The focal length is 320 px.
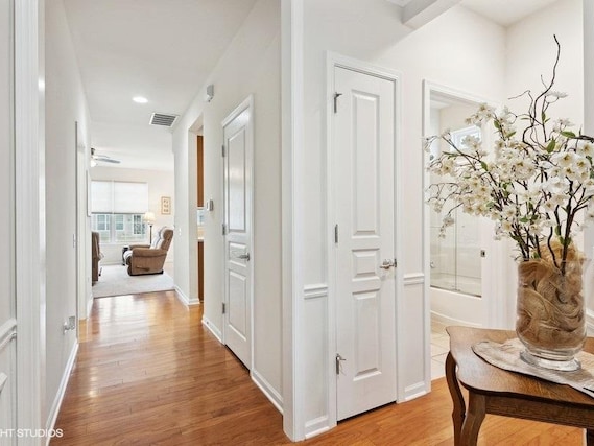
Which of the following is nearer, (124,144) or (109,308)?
(109,308)

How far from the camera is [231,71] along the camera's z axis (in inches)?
118

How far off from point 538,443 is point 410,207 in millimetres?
1483

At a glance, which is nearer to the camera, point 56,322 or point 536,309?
point 536,309

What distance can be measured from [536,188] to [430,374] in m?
1.85

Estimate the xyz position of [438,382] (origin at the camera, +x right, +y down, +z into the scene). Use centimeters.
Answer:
(106, 119, 237)

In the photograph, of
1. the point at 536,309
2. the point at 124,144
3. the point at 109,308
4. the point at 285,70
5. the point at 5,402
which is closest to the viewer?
the point at 536,309

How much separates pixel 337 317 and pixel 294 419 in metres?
0.59

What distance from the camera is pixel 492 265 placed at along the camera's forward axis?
269cm

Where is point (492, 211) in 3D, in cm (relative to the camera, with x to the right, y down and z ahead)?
(63, -4, 102)

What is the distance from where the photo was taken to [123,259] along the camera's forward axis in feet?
27.9

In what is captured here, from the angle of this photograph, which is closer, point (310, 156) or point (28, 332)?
point (28, 332)

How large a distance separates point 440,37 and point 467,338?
218 centimetres

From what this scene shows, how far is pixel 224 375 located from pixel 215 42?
291cm

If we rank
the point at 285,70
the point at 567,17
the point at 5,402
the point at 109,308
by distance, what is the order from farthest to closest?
1. the point at 109,308
2. the point at 567,17
3. the point at 285,70
4. the point at 5,402

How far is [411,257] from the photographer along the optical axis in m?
2.20

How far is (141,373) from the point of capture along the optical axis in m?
2.59

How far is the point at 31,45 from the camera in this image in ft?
4.35

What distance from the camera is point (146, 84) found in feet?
12.8

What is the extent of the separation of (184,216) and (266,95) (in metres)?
3.03

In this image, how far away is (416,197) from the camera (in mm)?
2213

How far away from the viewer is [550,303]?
94 centimetres

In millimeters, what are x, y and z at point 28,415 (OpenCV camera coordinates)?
(-1052, 754, 1296)
